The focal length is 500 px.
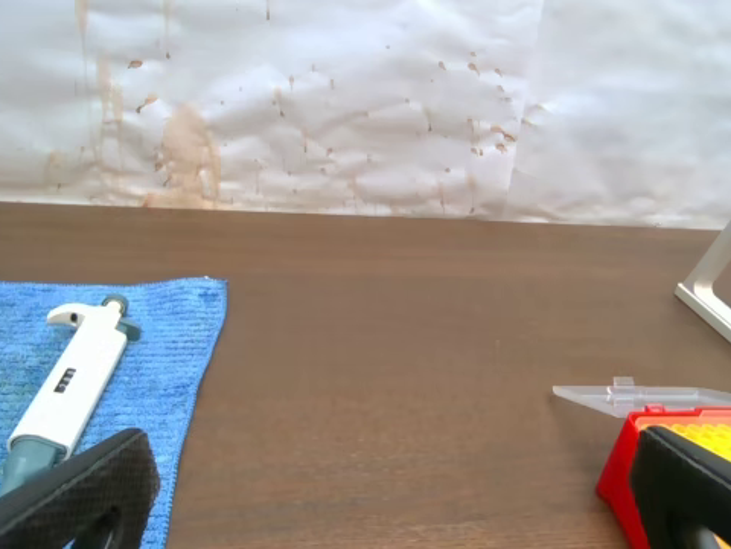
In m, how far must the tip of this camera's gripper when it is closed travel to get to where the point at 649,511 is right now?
0.048

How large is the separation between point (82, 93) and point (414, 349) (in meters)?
0.442

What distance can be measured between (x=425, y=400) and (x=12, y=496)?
0.295 m

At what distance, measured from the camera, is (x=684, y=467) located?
2.95 inches

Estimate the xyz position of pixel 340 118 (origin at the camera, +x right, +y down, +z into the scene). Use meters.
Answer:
(-0.028, -0.179, 0.569)

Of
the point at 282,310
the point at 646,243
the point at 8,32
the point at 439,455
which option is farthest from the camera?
the point at 646,243

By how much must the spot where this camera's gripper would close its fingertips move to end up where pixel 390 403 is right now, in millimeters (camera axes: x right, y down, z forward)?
(15, 54, 247)

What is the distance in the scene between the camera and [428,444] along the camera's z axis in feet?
1.030

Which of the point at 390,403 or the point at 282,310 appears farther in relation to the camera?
the point at 282,310

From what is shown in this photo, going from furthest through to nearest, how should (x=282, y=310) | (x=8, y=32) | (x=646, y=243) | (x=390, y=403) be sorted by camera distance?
(x=646, y=243) > (x=8, y=32) > (x=282, y=310) > (x=390, y=403)

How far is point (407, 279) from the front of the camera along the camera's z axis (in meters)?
0.495

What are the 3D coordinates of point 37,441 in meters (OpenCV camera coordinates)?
(-0.178, 0.091, 0.271)

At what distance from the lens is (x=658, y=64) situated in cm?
57.8

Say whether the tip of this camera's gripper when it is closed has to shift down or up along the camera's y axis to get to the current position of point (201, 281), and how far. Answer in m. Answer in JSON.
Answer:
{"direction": "up", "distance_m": 0.030}

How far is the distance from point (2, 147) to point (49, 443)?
1.384 ft

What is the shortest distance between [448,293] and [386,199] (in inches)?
7.40

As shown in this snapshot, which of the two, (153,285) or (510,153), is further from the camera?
(510,153)

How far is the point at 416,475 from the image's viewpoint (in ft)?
0.958

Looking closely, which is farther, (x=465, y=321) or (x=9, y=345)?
(x=465, y=321)

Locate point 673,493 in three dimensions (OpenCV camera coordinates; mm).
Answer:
(49, 35, 76)

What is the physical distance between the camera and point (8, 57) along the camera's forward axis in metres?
0.506

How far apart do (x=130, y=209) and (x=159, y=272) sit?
0.516 feet

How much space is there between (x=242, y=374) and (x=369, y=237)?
25.8 centimetres

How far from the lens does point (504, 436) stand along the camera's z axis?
0.324 metres

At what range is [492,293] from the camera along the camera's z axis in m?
0.484

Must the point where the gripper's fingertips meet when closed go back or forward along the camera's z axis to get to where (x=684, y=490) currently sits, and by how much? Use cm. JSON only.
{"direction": "back", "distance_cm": 2.3}

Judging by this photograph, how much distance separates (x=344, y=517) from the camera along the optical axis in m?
0.265
